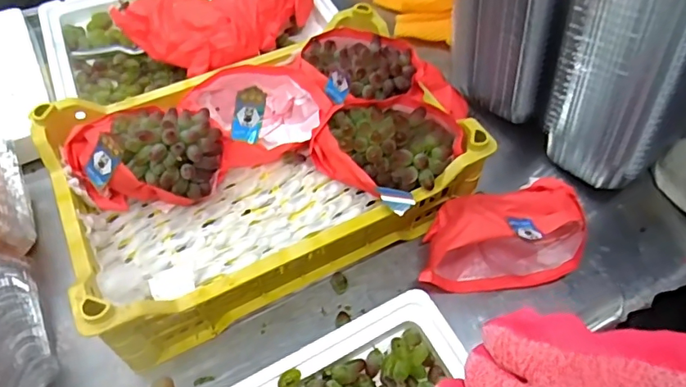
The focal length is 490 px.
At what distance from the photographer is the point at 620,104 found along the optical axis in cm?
56.1

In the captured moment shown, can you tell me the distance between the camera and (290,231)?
0.57 metres

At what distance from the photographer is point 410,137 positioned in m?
0.56

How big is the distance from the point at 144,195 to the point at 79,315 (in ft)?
0.57

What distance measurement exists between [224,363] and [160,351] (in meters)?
0.07

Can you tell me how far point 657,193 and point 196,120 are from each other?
61.7 cm

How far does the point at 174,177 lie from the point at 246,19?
303 millimetres

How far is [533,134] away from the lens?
2.348ft

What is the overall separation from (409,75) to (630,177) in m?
0.31

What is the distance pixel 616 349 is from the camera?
0.14 m

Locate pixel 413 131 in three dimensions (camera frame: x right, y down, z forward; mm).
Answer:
(82, -71, 564)

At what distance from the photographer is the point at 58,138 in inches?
21.72

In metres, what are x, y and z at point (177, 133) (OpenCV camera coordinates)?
(-0.180, -0.065, 0.532)

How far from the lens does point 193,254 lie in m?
0.55

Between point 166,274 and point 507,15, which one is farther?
point 507,15

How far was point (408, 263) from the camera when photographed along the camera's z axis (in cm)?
60.2

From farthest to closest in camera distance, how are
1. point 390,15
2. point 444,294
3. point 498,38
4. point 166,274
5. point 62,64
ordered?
point 390,15
point 62,64
point 498,38
point 444,294
point 166,274

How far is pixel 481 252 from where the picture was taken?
0.61 metres

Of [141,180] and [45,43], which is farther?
[45,43]

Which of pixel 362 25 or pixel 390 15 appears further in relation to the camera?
pixel 390 15

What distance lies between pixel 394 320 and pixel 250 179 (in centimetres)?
24.9

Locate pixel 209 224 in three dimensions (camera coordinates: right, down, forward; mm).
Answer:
(-156, 36, 572)

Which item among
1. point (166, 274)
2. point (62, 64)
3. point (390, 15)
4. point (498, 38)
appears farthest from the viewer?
point (390, 15)
